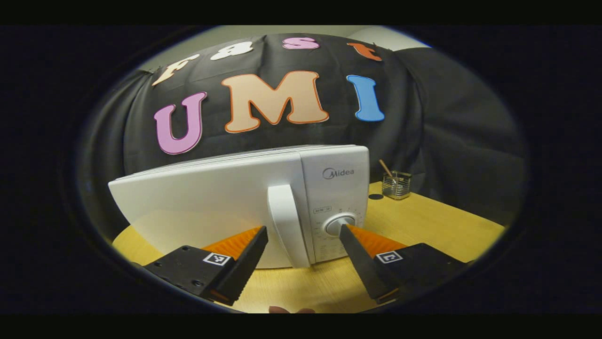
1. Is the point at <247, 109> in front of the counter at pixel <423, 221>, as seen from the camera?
Nope
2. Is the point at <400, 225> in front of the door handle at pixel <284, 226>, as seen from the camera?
Nope
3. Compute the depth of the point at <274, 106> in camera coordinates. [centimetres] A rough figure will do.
Approximately 47 cm.
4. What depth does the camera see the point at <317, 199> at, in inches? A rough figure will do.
6 in, roughly.
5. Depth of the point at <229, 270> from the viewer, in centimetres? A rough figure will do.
It's roughly 6 cm from the lens.
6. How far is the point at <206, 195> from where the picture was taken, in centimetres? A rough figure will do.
About 14 cm from the camera.
